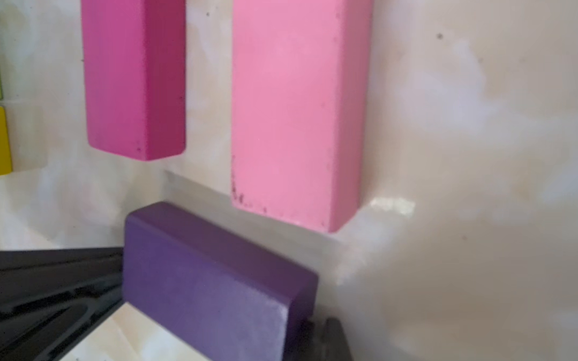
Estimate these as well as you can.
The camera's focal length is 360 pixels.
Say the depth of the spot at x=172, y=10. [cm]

around 10.4cm

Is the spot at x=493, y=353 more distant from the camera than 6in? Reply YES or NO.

NO

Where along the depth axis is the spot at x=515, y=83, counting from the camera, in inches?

around 2.6in

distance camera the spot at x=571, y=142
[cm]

around 6.3cm

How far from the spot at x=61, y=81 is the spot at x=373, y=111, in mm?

around 132mm

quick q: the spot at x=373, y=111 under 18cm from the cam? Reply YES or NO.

YES

